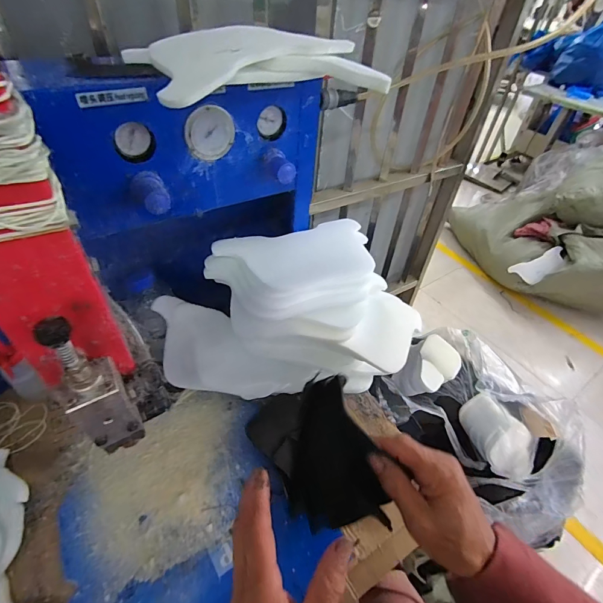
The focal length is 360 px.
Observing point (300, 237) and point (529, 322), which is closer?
point (300, 237)

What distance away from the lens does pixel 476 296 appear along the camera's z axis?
5.815ft

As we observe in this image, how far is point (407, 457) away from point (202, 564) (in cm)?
31.3

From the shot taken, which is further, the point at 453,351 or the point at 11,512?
the point at 453,351

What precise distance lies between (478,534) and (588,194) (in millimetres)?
1840

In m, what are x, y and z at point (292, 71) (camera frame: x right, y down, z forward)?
(-0.009, -0.246, 0.380)

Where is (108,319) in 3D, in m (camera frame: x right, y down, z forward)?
(-0.139, 0.013, 0.255)

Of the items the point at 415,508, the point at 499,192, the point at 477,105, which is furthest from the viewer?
the point at 499,192

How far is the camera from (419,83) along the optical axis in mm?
726

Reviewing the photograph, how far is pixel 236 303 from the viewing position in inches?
20.32

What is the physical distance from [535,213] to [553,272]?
40.5cm

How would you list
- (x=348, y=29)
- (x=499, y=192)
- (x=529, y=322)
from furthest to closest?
(x=499, y=192) → (x=529, y=322) → (x=348, y=29)

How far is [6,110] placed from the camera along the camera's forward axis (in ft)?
0.514

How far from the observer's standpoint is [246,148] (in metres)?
0.440

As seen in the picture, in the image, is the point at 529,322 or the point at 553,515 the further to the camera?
the point at 529,322

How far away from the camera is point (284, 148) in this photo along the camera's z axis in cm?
46.7

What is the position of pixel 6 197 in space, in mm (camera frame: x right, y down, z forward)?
(-144, -51, 174)

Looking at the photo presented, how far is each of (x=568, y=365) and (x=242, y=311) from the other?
1620 millimetres

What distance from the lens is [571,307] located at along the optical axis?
5.546 feet

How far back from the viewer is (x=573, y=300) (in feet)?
5.430

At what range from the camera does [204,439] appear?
535 mm

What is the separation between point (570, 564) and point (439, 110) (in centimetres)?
123.8

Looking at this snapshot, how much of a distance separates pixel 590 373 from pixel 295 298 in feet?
5.304
